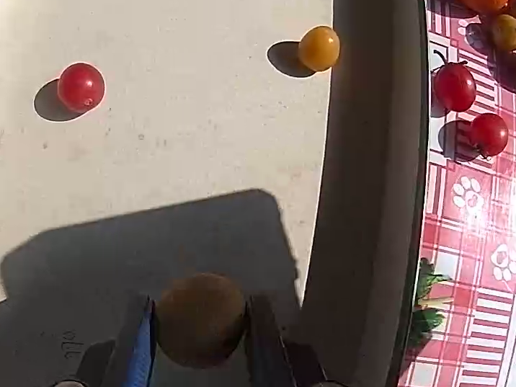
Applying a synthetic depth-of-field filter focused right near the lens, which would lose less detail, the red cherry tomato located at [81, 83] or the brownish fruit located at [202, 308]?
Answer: the brownish fruit
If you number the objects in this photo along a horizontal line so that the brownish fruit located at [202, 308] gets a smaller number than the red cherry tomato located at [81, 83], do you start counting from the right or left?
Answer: right
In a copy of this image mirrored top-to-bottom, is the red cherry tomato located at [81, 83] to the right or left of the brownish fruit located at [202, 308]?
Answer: left
